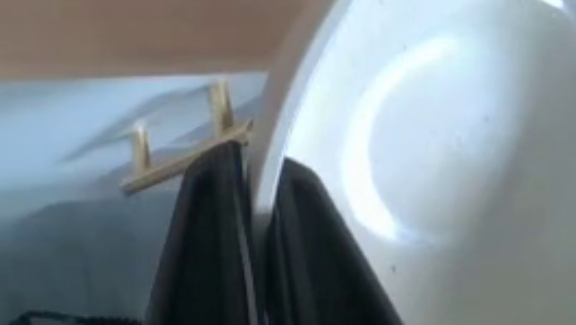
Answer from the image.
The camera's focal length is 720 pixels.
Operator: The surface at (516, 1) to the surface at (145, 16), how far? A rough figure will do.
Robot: 10 cm
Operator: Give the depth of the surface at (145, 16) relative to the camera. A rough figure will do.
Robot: 20 cm
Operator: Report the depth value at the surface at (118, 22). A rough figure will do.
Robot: 20 cm
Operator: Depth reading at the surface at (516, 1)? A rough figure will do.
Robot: 15 cm
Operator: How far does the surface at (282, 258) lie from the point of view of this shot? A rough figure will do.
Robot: 9 cm
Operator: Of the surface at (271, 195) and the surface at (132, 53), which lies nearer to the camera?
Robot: the surface at (271, 195)
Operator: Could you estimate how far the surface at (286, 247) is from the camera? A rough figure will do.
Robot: 9 cm
